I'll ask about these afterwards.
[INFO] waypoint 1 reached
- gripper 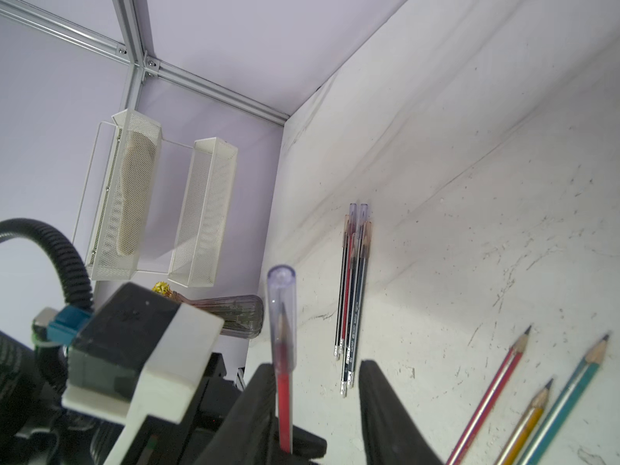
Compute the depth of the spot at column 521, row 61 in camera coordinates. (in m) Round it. The camera is separated from the spot at column 521, row 61 by 0.21 meters.
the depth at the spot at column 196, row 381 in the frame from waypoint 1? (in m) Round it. The spot at column 196, row 381 in the frame from waypoint 1 has a depth from the camera of 0.09 meters.
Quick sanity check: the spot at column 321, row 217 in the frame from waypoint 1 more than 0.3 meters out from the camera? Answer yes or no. yes
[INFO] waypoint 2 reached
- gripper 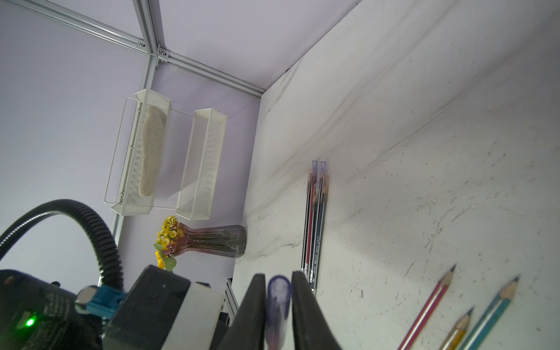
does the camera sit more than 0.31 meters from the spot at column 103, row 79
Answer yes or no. yes
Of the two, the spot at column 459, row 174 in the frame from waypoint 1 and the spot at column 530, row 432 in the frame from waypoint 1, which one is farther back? Of the spot at column 459, row 174 in the frame from waypoint 1 and the spot at column 530, row 432 in the frame from waypoint 1, the one with the larger depth is the spot at column 459, row 174 in the frame from waypoint 1.
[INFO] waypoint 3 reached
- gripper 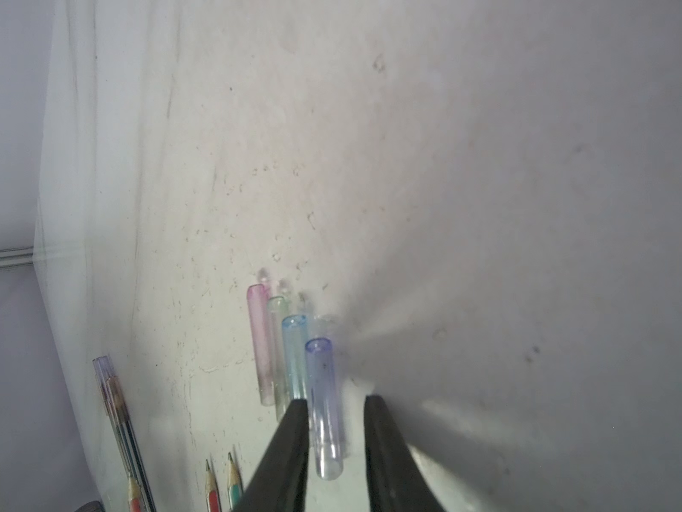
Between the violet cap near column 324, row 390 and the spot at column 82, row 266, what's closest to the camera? Of the violet cap near column 324, row 390 and the spot at column 82, row 266, the one in front from the camera's view is the violet cap near column 324, row 390.
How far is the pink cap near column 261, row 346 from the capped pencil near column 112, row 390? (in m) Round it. The direct distance between the pink cap near column 261, row 346 and the capped pencil near column 112, row 390 works out to 0.30 meters.
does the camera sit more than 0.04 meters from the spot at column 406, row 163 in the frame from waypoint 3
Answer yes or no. yes
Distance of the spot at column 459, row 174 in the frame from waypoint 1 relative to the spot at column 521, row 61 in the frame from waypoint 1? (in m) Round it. The segment joining the spot at column 521, row 61 in the frame from waypoint 1 and the spot at column 459, row 174 in the frame from waypoint 1 has a length of 0.09 meters.
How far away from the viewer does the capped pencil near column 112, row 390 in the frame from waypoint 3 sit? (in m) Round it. By my estimate, the capped pencil near column 112, row 390 in the frame from waypoint 3 is 0.31 meters from the camera.
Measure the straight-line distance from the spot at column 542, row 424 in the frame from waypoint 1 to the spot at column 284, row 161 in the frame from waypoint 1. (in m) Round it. Between the spot at column 542, row 424 in the frame from waypoint 1 and the spot at column 284, row 161 in the frame from waypoint 1, the distance is 0.67 meters.
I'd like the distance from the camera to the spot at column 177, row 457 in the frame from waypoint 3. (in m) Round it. The distance between the lens and the spot at column 177, row 457 in the frame from waypoint 3 is 0.23 meters.
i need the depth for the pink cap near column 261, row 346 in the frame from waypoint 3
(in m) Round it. The camera sees the pink cap near column 261, row 346 in the frame from waypoint 3 at a depth of 0.12 meters.
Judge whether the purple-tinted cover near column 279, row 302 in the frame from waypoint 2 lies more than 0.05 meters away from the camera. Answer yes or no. yes
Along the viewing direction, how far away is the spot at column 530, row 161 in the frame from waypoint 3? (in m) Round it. The scene depth at the spot at column 530, row 161 in the frame from waypoint 3 is 0.06 meters.
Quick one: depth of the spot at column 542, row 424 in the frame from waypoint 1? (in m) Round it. In camera coordinates, the spot at column 542, row 424 in the frame from waypoint 1 has a depth of 0.17 meters.
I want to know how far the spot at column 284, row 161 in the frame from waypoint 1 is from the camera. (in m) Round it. From the lens, the spot at column 284, row 161 in the frame from waypoint 1 is about 0.73 meters away.
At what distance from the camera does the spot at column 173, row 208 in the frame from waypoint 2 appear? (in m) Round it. The spot at column 173, row 208 in the frame from waypoint 2 sits 0.68 meters from the camera.
